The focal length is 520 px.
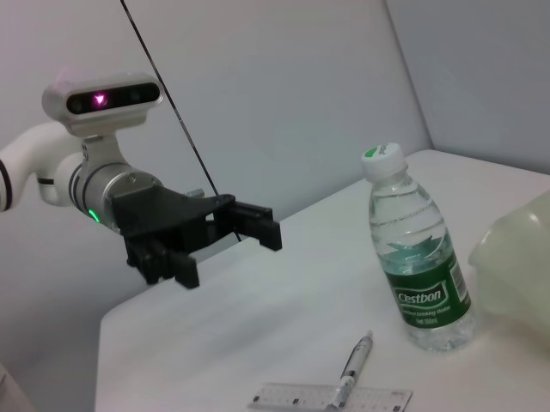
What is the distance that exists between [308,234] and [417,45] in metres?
0.33

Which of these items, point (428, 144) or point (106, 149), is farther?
point (428, 144)

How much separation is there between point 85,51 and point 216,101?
19.6 cm

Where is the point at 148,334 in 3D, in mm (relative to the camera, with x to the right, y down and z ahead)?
(-172, 166, 682)

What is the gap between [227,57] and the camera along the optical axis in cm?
79.4

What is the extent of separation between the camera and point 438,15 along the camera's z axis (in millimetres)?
711

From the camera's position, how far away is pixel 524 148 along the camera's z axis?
67.6 centimetres

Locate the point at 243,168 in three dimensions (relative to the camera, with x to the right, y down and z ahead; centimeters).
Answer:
(-6.1, -6.3, 85.3)

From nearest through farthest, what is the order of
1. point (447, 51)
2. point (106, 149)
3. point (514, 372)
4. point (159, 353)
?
point (514, 372) → point (106, 149) → point (159, 353) → point (447, 51)

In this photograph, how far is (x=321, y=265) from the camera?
659 mm

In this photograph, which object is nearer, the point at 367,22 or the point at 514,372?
the point at 514,372

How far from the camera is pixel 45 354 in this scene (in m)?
0.81

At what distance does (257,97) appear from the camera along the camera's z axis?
823 millimetres

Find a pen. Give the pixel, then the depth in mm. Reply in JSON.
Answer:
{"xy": [354, 368], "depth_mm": 450}

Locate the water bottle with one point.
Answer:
(418, 267)

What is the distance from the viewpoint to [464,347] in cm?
43.3

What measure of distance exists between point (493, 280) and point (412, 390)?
0.368 ft

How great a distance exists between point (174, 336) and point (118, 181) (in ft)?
0.91

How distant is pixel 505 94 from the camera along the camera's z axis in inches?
26.09

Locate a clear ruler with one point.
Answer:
[327,397]
